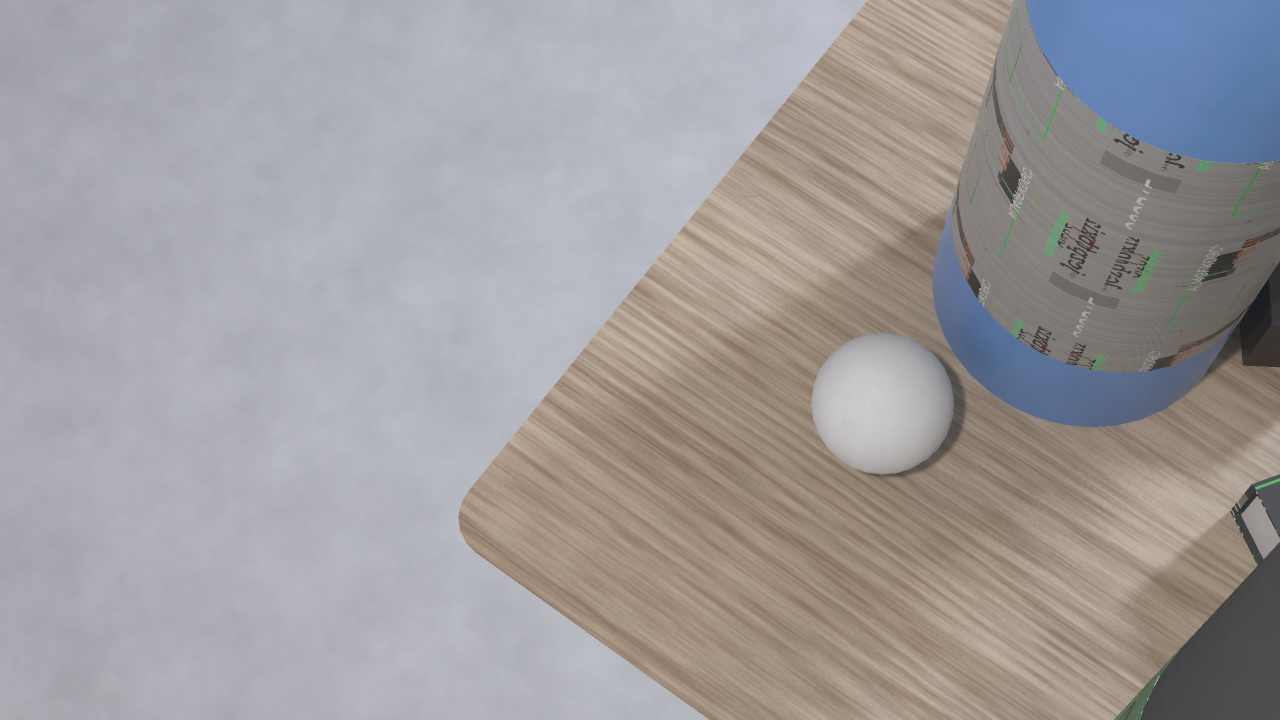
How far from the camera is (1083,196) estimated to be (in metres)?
0.47

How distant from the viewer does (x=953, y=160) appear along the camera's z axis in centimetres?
61.0

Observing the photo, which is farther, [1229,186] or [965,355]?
[965,355]

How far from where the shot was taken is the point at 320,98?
1638mm

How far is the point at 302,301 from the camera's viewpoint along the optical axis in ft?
5.13

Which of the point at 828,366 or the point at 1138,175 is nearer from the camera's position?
the point at 1138,175

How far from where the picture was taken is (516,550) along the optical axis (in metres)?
0.56

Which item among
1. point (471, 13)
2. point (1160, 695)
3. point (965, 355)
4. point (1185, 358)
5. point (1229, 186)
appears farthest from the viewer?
point (471, 13)

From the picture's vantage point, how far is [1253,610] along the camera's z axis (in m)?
0.31

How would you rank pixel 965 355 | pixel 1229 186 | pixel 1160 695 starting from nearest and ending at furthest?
pixel 1160 695 < pixel 1229 186 < pixel 965 355

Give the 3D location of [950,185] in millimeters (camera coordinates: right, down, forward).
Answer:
(95, -54, 607)

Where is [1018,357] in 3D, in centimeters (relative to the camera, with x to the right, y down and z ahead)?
(10.5, -0.1, 55.1)

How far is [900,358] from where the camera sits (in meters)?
0.54

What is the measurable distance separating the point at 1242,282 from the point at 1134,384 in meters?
0.06

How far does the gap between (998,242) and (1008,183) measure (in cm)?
2.6

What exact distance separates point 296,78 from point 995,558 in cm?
119.0

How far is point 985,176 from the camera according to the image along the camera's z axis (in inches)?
20.01

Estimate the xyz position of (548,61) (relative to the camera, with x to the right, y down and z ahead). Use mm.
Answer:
(-77, -250, 1652)

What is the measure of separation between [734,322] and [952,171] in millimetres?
85

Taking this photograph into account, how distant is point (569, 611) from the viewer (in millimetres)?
552

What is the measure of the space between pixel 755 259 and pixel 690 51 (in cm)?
108.4

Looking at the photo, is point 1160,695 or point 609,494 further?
point 609,494

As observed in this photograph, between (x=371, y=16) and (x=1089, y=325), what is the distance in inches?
48.70
